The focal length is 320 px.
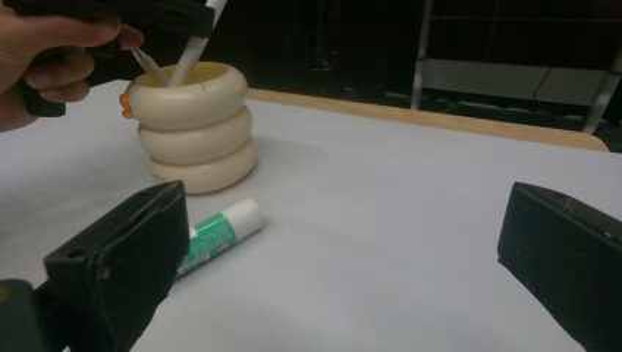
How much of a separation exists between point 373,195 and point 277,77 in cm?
148.5

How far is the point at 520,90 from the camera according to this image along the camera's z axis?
1493 millimetres

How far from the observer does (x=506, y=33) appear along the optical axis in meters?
1.471

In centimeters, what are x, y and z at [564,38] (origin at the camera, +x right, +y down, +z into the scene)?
(110.9, -59.8, 138.4)

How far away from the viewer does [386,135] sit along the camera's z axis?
0.376 meters

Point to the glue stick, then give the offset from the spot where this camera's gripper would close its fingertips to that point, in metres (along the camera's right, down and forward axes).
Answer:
(222, 233), offset (-0.070, 0.034, 0.109)

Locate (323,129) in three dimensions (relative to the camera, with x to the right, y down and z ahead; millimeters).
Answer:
(16, -57, 397)

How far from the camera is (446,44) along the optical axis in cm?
160.8

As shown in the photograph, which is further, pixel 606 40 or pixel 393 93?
pixel 393 93

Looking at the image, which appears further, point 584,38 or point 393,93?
point 393,93

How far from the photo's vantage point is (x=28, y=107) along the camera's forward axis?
0.245 m

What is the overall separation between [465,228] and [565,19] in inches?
64.26

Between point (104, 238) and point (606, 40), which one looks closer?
point (104, 238)

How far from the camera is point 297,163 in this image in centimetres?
33.2

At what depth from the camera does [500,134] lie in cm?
41.0

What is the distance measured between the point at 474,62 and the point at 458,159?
1.469m

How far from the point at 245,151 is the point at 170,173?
0.068m

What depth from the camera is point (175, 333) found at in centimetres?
18.1
